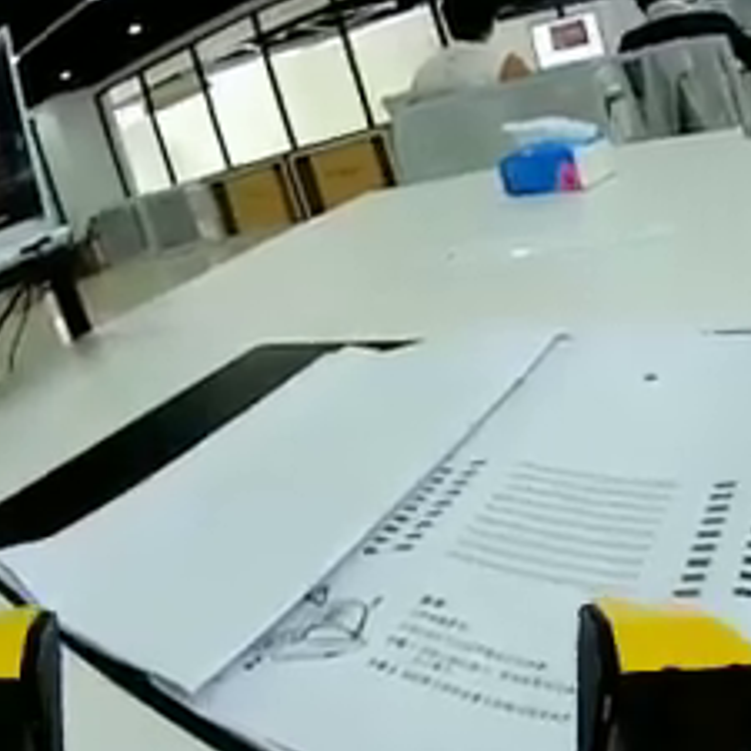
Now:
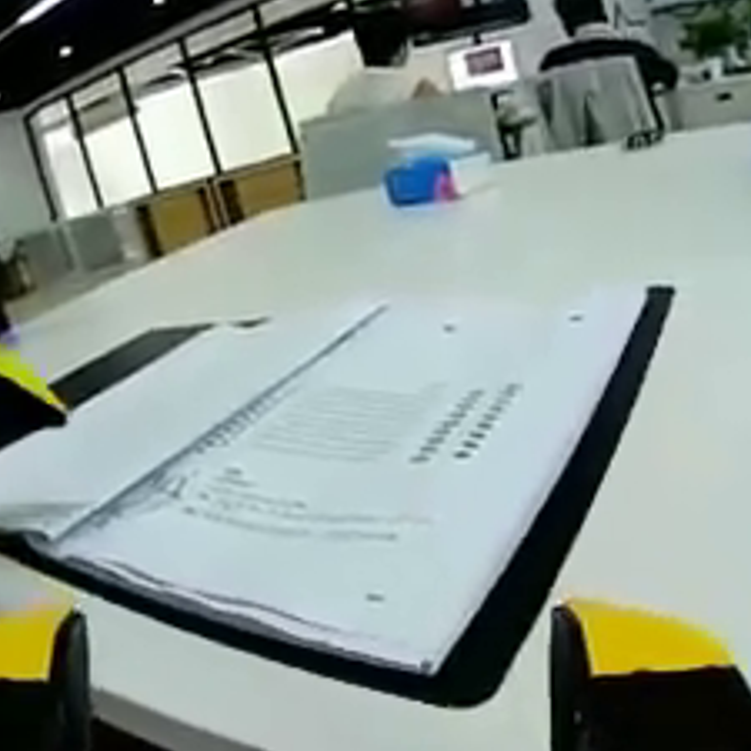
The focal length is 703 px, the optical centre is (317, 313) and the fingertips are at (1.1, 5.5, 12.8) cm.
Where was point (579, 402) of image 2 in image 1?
out of view
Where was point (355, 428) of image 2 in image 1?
[581, 535]
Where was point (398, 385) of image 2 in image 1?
[617, 466]
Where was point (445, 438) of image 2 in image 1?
[705, 558]
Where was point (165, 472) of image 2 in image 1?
[330, 588]
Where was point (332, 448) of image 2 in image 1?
[559, 567]
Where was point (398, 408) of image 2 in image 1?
[630, 505]
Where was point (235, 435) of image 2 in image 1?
[416, 532]
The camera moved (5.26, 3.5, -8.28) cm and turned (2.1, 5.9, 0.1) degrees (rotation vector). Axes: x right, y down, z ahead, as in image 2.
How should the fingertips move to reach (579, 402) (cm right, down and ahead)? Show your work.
In image 1: out of view, so can't triangulate
Depth ≈ 28.2 cm
Right of the camera ≈ 11.1 cm
Down from the camera ≈ 3.8 cm
Offset = (right, down, depth) - fingertips = (11.1, 3.8, 28.2) - (1.1, 5.5, 12.8) = (10.0, -1.7, 15.4) cm
Between the fingers? no
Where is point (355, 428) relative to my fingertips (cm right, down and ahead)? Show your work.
In image 1: (581, 535)
Lens distortion: too large to triangulate
Depth ≈ 31.6 cm
Right of the camera = (x - centre x) × depth / focal length = (355 - 317) × 31.6 / 703 = 1.7 cm
Down from the camera = (y - centre y) × depth / focal length = (428 - 313) × 31.6 / 703 = 5.2 cm
Offset = (right, down, depth) - fingertips = (1.7, 5.2, 31.6) - (1.1, 5.5, 12.8) = (0.6, -0.3, 18.8) cm
Between the fingers? no
